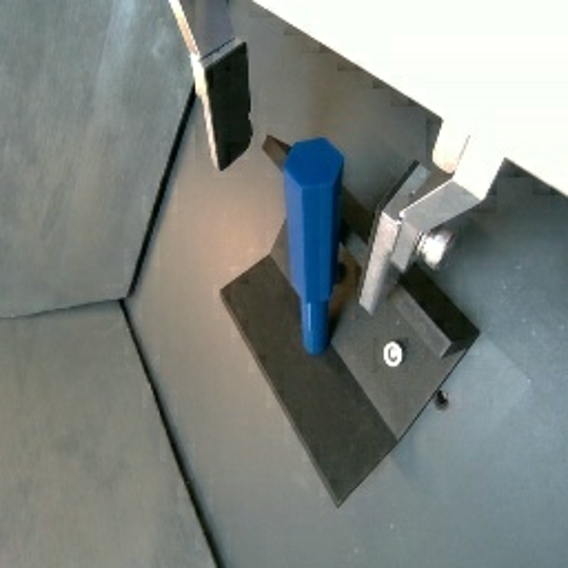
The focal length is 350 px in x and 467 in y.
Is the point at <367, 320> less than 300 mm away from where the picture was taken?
Yes.

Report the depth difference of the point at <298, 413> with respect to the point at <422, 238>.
85 mm.

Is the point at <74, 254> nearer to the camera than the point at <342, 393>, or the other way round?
The point at <342, 393>.

